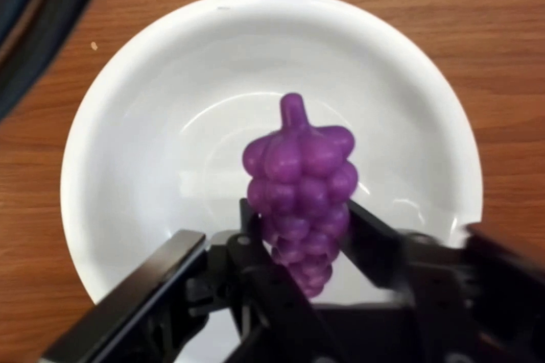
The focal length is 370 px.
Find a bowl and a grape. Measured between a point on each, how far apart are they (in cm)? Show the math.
Bowl: pixel (179, 103), depth ≈ 23.9 cm
Grape: pixel (302, 187), depth ≈ 14.3 cm
Offset in the image plane ≈ 8.1 cm
Depth offset = 23.9 − 14.3 = 9.6 cm
Total distance = √(offset in the image plane² + depth offset²) = √(8.1² + 9.6²) = 12.6 cm
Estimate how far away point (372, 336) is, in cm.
8.5
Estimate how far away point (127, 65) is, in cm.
18.7
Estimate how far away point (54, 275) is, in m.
0.292
